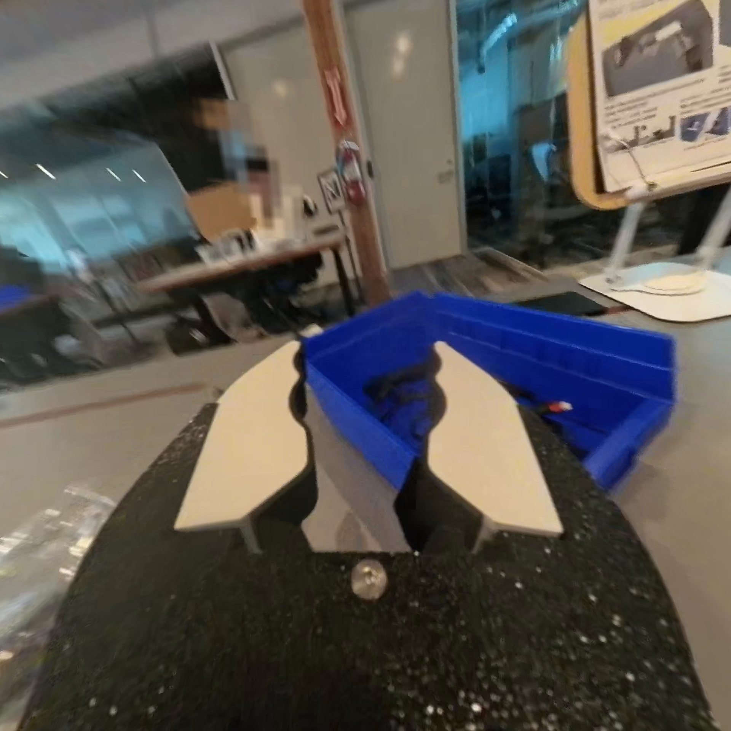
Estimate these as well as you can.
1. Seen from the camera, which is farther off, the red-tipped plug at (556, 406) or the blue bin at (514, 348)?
the blue bin
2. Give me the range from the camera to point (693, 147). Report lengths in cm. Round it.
roughly 39 cm
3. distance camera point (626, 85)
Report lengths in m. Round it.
roughly 0.38 m
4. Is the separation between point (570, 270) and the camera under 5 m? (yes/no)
yes
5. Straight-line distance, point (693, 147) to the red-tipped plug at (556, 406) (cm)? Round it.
roughly 42 cm
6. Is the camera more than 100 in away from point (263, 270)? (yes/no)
no
